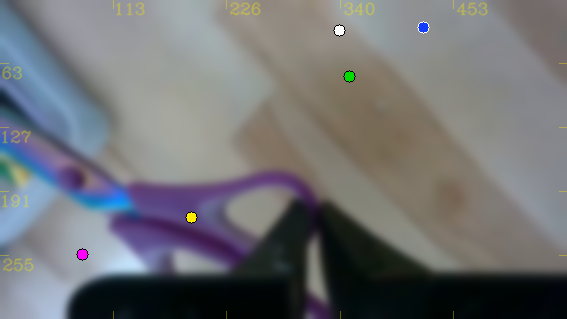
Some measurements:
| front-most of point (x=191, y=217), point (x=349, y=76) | Point (x=191, y=217). |
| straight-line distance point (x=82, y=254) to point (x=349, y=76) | 21 centimeters. |
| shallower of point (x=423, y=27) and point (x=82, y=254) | Point (x=423, y=27). |
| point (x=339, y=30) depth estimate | 13 centimeters. |
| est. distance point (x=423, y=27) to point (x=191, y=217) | 12 centimeters. |
